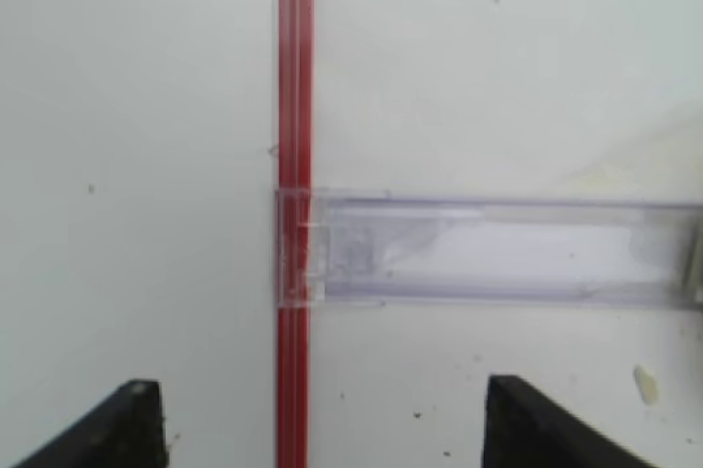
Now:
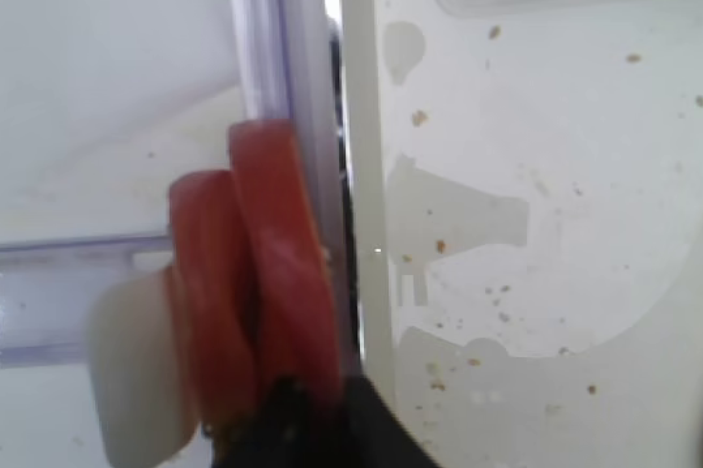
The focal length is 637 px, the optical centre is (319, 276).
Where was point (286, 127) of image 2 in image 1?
out of view
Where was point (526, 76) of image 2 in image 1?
out of view
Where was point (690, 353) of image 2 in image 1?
out of view
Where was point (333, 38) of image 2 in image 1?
out of view
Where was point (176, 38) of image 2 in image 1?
out of view
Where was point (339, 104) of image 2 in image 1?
out of view
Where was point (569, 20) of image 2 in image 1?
out of view
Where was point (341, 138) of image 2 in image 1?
out of view
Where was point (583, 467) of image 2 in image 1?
out of view
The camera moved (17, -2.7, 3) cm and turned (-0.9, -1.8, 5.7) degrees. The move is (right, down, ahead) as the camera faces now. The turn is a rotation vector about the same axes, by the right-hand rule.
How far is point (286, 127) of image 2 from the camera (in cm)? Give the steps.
In image 1: out of view, so can't triangulate
Estimated depth ≈ 11.9 cm
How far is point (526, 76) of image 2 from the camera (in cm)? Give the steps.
In image 1: out of view, so can't triangulate
Estimated depth ≈ 15.2 cm
